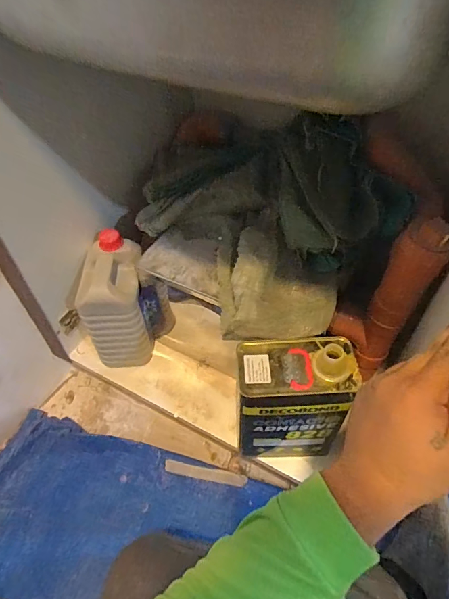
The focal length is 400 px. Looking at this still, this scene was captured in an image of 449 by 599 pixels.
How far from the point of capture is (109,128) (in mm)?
765

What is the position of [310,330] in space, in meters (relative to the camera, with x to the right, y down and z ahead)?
(0.127, 0.045, 0.581)

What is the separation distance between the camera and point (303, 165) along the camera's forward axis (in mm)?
685

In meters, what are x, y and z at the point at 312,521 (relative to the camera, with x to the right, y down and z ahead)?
(0.061, 0.153, 0.271)

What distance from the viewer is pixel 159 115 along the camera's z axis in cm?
83.2

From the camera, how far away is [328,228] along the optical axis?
61.9cm

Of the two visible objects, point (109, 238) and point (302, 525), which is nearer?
point (302, 525)

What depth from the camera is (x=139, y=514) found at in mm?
751

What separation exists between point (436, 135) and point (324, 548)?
0.65 meters

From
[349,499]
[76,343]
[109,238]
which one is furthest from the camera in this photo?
[76,343]

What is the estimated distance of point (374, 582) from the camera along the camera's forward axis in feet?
1.92

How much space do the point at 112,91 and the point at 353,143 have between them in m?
0.45

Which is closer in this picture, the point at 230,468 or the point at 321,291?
the point at 321,291

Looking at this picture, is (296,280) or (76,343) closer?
(296,280)

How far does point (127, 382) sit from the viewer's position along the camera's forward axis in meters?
0.81

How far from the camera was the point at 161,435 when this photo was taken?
2.834 ft

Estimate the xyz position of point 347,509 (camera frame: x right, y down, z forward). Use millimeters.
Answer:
(84, 143, 268)

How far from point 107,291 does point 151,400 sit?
0.810 ft

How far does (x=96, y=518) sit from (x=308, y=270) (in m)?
0.61

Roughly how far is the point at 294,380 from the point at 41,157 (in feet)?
1.79

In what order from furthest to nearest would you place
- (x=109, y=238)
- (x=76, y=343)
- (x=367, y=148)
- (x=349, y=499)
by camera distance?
(x=76, y=343) → (x=109, y=238) → (x=367, y=148) → (x=349, y=499)

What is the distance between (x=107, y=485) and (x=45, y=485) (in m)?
0.12

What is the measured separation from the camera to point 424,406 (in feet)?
0.84
